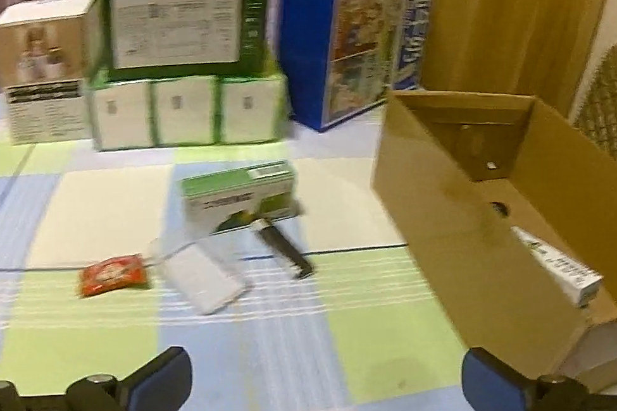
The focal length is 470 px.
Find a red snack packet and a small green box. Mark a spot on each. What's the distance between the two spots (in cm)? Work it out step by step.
Red snack packet: at (117, 272), depth ~ 41.1 cm
Small green box: at (222, 201), depth ~ 46.2 cm
Offset in the image plane ~ 11.5 cm
Depth offset = 46.2 - 41.1 = 5.1 cm
Total distance = sqrt(offset in the image plane**2 + depth offset**2) = sqrt(11.5**2 + 5.1**2) = 12.6 cm
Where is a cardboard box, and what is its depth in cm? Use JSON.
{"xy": [423, 167], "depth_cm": 44.1}
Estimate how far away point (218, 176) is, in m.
0.468
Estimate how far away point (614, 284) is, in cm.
46.6
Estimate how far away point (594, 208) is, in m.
0.487
